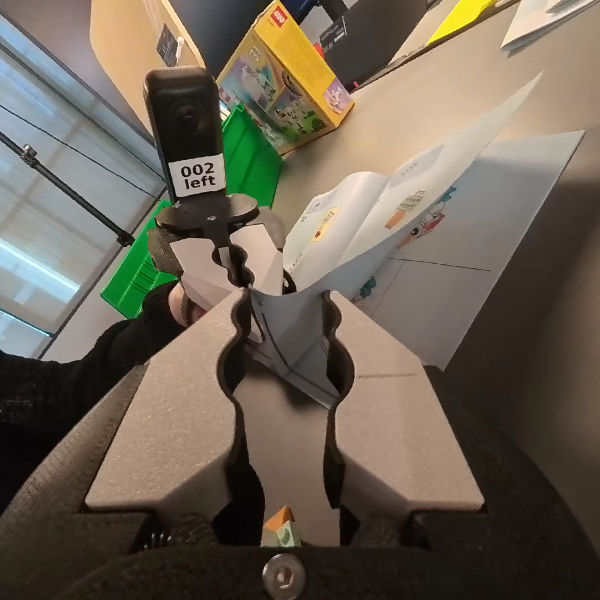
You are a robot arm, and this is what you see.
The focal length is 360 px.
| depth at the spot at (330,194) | 353 millimetres |
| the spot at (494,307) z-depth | 155 millimetres |
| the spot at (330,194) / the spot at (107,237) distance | 2974 millimetres |
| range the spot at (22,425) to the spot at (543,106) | 508 millimetres |
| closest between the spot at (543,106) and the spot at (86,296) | the spot at (543,106) |
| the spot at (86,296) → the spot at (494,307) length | 3238 millimetres |
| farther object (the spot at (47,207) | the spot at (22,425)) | the spot at (47,207) |
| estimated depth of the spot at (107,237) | 2862 millimetres |
